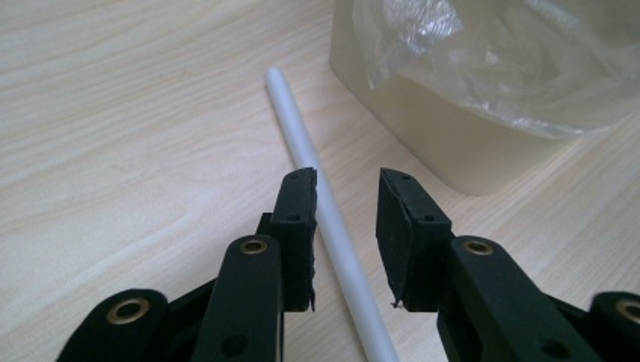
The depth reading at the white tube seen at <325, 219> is 16 centimeters.
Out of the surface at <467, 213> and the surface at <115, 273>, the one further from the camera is the surface at <467, 213>.
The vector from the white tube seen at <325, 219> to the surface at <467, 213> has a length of 8 centimeters.
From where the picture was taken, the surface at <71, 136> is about 17 centimeters away.
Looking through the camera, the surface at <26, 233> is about 15 centimeters away.
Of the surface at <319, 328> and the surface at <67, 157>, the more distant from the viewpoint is the surface at <67, 157>.
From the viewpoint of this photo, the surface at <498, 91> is 11 centimeters away.
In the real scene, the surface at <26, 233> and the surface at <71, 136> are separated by 5 centimeters, point to point.
